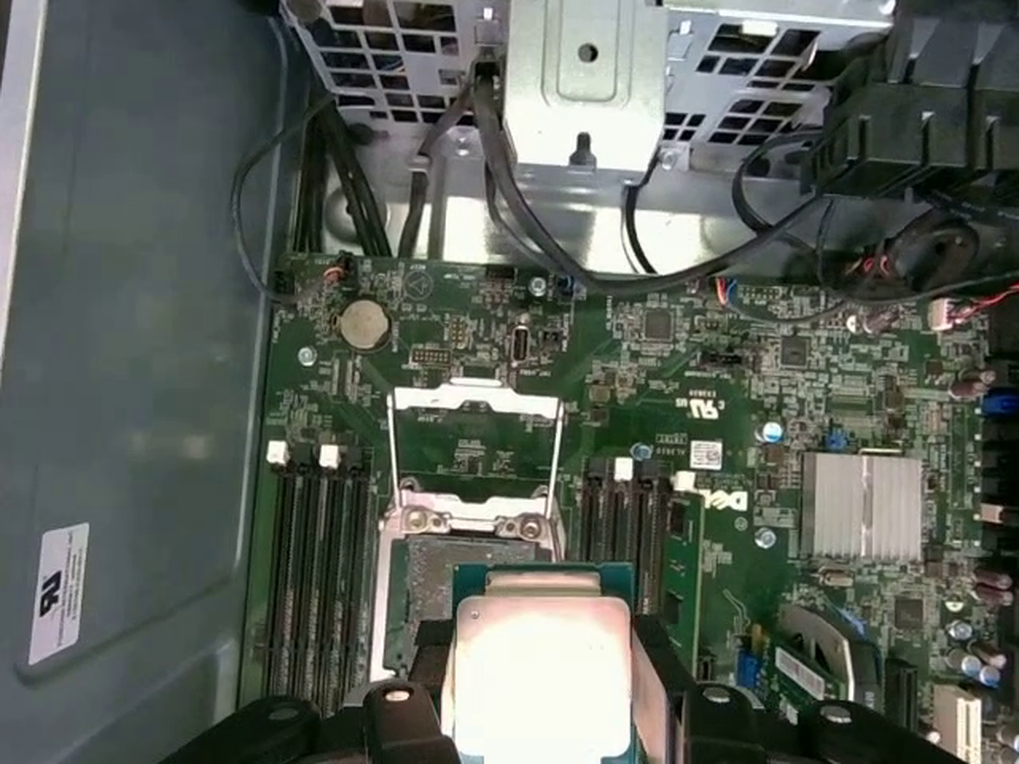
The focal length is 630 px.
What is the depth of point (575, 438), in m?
0.263
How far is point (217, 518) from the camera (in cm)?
23.2
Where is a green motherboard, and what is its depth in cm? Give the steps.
Location: (709, 417)
Opposite edges: (258, 479), (978, 522)
Size in the image = √((978 - 258)² + (522 - 479)²) = 721 px
Physical size ≈ 29.9 cm
Distance from the camera = focal length · physical size / size in the image = 630 · 29.9 / 721 = 26.1 cm
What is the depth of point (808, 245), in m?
0.261
